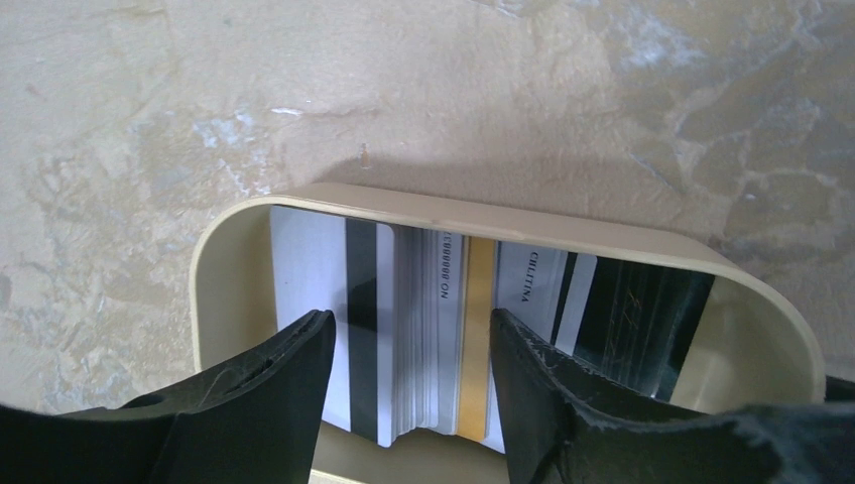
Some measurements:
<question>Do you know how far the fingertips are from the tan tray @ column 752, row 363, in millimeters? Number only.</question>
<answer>111</answer>
